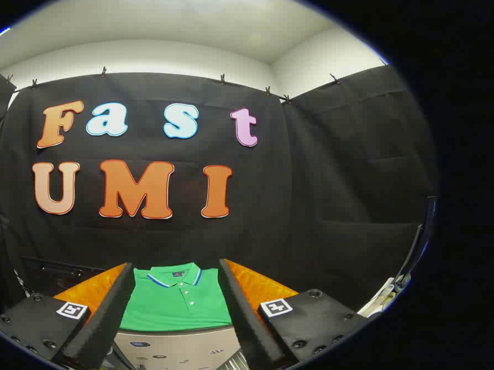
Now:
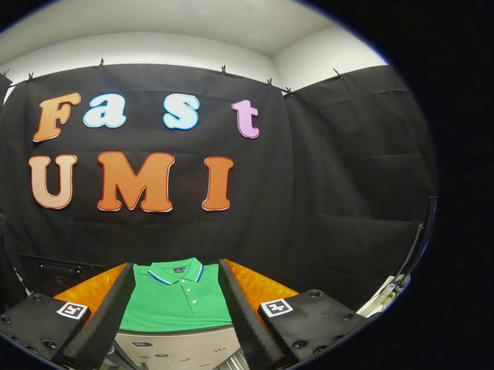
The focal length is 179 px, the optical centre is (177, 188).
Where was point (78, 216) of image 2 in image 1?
[80, 222]
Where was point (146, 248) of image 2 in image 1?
[146, 254]
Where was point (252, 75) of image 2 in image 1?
[250, 83]
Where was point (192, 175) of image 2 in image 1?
[192, 183]
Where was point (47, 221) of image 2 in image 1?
[50, 226]
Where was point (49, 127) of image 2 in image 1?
[52, 134]
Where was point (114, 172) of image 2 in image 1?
[116, 180]
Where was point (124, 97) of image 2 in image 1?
[125, 106]
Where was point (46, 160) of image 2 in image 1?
[49, 166]
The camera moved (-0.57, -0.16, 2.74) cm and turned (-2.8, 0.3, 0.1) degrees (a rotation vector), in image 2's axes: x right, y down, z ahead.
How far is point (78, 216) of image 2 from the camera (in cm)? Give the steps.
Match in image 1: (80, 222)
Lens distortion: too large to triangulate
Depth by eye ≈ 82.0 cm
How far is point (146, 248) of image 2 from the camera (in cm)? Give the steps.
Match in image 1: (146, 254)
Lens distortion: too large to triangulate
Depth by eye ≈ 89.6 cm
